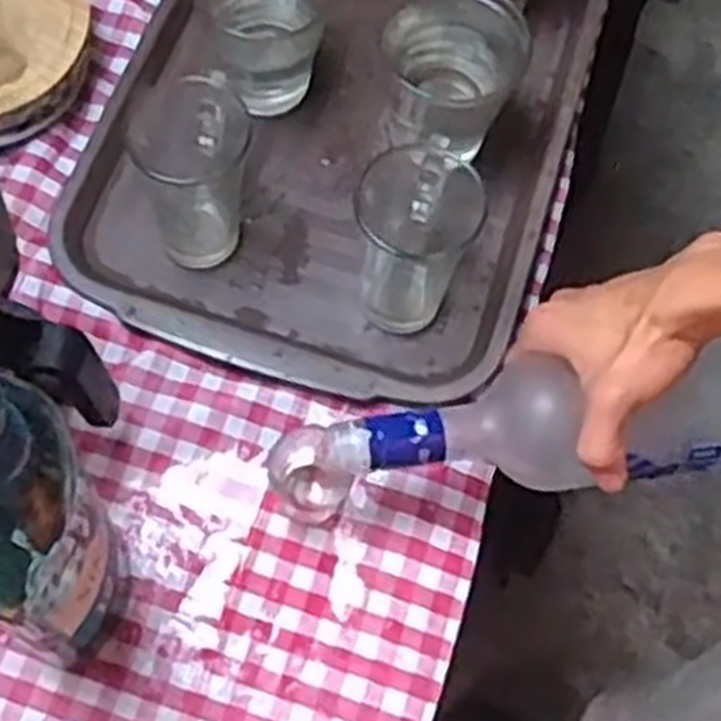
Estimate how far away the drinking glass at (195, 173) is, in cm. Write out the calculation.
Opposite edges: (190, 75), (190, 270)
True size ≈ 12.1 cm
Size in pixels = 270 - 75 = 195 px
Focal length ≈ 1070 px
Depth = focal length · true size / size in pixels = 1070 · 12.1 / 195 = 66.4 cm
